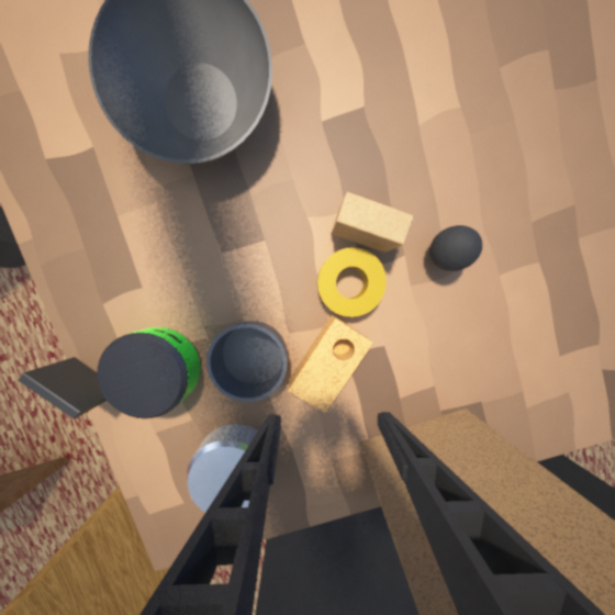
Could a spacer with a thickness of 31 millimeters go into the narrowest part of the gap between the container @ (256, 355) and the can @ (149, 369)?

No.

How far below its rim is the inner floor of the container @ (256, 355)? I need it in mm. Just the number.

28

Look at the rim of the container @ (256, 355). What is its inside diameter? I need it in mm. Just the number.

69

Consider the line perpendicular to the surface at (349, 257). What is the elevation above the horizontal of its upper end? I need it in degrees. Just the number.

90

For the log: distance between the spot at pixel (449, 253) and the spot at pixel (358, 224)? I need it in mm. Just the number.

88

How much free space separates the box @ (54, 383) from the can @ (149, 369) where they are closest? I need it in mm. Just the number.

12

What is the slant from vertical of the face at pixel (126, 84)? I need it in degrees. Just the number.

49

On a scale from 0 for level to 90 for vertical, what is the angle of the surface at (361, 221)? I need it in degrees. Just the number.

0

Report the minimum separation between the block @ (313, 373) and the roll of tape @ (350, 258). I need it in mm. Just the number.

5

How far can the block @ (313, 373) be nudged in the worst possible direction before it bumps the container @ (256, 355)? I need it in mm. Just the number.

10

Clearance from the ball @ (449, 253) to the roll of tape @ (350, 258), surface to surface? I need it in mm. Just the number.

48

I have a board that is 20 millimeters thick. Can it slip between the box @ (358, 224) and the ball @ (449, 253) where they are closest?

Yes.

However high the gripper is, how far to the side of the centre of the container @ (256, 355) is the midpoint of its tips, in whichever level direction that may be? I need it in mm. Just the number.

67

